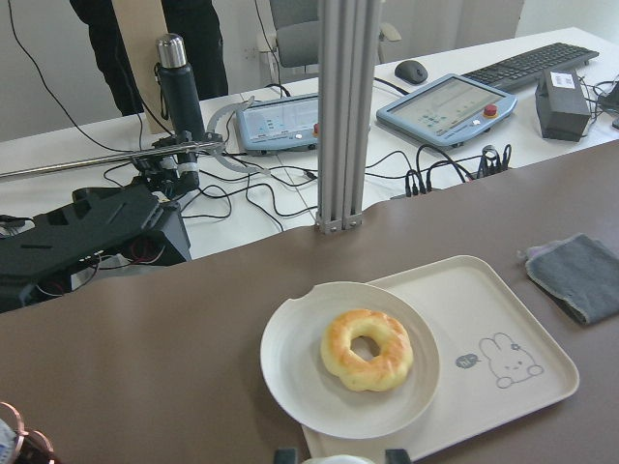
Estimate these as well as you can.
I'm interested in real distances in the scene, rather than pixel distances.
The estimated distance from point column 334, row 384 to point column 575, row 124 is 0.868 m.
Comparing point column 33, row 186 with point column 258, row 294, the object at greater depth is point column 33, row 186.
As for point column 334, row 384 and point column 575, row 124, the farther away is point column 575, row 124.
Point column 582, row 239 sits 0.644 m from the camera.
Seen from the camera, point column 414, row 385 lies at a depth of 0.492 m.
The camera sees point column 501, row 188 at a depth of 0.746 m.
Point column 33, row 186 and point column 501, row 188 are 0.938 m apart.
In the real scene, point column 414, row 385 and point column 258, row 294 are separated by 0.226 m, point to point.
